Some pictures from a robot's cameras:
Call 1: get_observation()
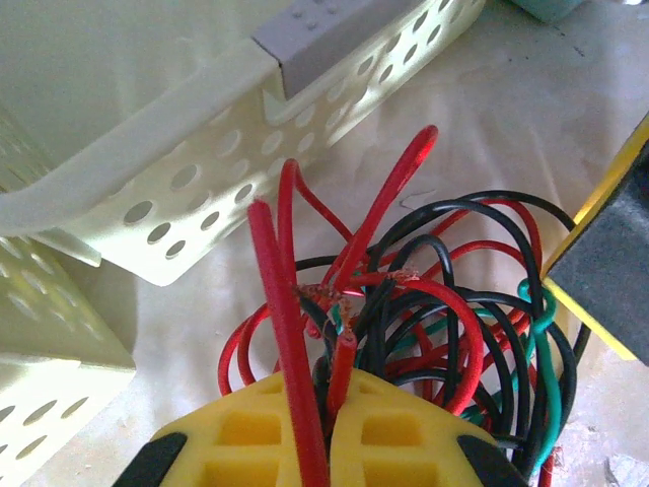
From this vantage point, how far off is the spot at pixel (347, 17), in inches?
3.5
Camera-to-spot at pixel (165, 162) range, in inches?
3.7
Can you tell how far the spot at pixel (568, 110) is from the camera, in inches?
6.9
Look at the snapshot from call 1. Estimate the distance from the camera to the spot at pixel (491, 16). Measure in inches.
7.6
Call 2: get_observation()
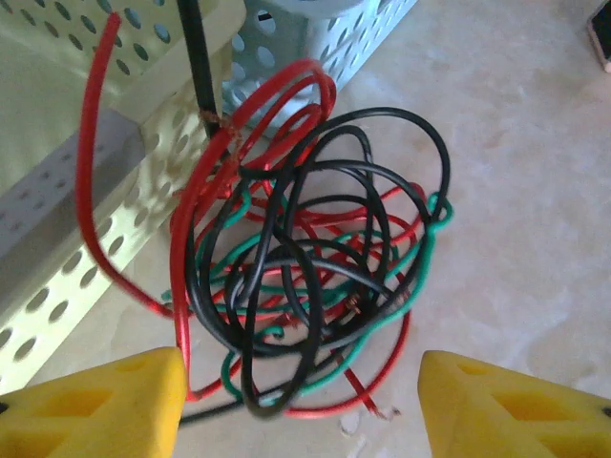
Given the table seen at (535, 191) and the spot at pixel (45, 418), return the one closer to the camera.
spot at pixel (45, 418)
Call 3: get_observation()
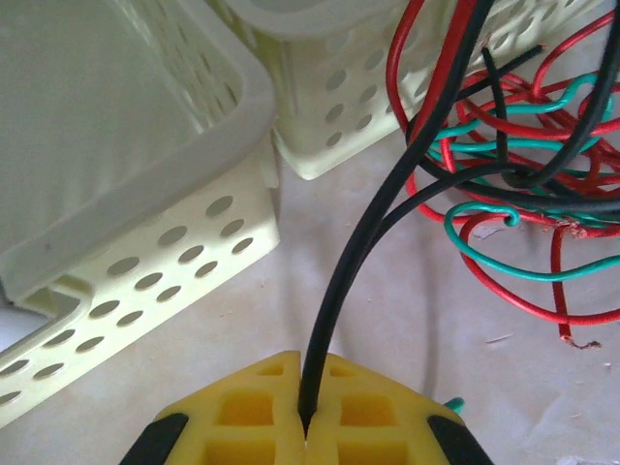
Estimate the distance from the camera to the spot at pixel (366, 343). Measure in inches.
5.4
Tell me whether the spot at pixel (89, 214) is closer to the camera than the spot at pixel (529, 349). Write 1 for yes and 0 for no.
1
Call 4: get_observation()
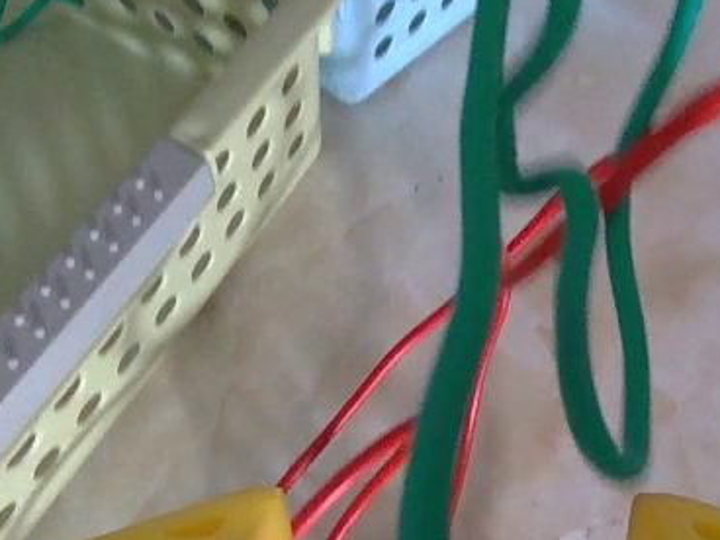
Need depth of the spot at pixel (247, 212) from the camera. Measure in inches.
8.5
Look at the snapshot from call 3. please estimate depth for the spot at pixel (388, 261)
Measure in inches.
5.9
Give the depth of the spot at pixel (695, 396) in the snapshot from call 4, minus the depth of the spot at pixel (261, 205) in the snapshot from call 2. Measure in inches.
1.3
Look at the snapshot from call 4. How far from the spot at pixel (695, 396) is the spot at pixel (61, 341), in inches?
6.4
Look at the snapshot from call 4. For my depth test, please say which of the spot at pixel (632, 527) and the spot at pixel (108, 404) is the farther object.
spot at pixel (108, 404)
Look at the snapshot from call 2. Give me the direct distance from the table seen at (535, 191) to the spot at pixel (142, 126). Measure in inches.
8.0
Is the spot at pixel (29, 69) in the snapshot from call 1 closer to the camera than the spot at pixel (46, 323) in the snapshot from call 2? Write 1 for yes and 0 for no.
0
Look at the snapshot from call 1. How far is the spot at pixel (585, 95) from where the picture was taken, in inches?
6.9
